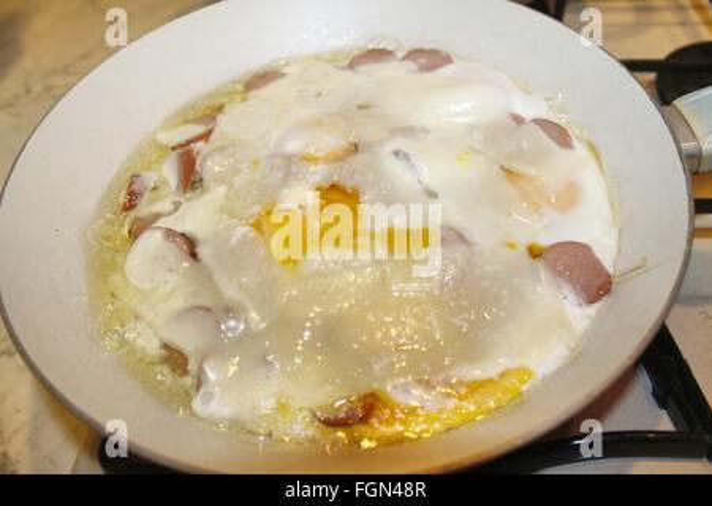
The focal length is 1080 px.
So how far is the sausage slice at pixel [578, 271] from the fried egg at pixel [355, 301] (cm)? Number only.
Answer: 8.4
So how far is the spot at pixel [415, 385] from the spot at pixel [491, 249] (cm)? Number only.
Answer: 6.5
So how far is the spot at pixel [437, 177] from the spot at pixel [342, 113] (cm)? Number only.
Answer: 6.4
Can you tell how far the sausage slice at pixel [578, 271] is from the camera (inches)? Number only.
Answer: 15.9
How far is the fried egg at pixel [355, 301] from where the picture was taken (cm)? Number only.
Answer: 39.9
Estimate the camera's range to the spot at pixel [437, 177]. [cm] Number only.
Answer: 43.2
